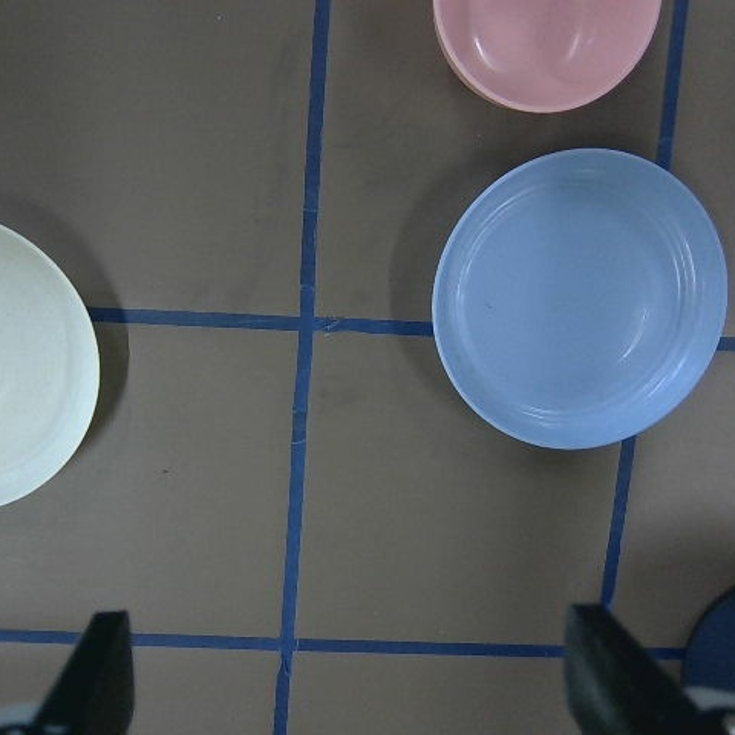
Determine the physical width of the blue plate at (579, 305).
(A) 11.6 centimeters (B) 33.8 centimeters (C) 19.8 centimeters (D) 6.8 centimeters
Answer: C
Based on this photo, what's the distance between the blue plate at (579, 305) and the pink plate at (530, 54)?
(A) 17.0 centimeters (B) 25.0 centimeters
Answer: A
